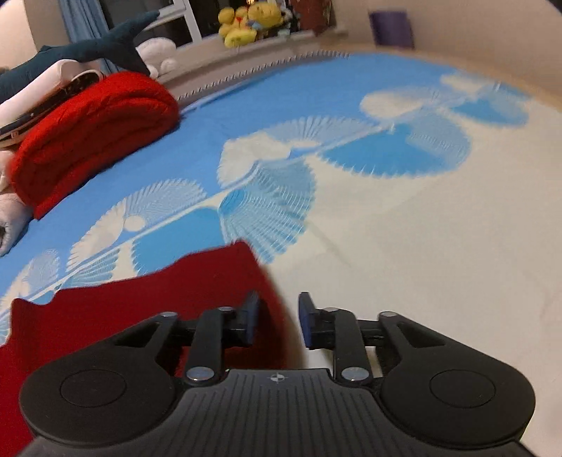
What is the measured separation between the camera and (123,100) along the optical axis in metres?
0.560

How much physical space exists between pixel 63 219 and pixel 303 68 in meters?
0.958

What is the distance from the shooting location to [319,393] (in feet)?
0.168

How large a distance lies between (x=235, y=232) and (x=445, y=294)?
224 millimetres

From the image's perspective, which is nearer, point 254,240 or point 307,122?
point 254,240

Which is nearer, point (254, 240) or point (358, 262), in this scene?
point (358, 262)

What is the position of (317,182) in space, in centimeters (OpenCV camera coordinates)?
(4.9, -6.8, 32.4)

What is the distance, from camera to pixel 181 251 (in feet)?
0.979

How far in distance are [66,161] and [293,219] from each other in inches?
28.55

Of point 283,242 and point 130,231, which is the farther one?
point 130,231

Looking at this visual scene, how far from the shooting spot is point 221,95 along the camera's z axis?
833mm

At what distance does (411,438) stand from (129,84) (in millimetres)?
857

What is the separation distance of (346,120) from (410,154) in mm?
169

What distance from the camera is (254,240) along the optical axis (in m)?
0.279

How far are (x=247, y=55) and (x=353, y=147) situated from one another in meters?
1.047

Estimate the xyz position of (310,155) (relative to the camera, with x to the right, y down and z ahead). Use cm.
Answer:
(4.7, -12.2, 37.8)

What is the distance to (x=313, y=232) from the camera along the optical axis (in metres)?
0.266

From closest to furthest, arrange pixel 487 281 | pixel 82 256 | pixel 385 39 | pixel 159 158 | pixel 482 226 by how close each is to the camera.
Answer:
pixel 487 281
pixel 482 226
pixel 82 256
pixel 159 158
pixel 385 39

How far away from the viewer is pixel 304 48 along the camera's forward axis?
1125mm

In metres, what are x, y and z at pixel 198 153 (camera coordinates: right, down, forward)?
(-0.164, -0.172, 0.506)

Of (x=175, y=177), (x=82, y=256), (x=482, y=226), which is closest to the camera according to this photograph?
(x=482, y=226)

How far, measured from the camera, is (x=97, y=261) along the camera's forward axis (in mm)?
335

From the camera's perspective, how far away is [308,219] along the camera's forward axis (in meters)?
0.281
